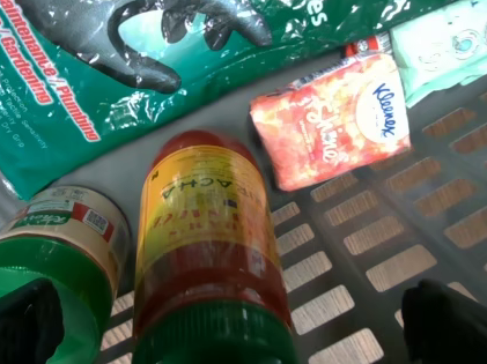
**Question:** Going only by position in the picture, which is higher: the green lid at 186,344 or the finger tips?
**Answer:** The finger tips

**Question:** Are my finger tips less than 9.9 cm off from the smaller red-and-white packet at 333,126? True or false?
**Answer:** False

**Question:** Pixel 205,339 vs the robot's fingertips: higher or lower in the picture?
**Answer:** Lower

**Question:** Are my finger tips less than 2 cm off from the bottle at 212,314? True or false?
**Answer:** True

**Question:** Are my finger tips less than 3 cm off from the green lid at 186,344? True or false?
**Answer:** True

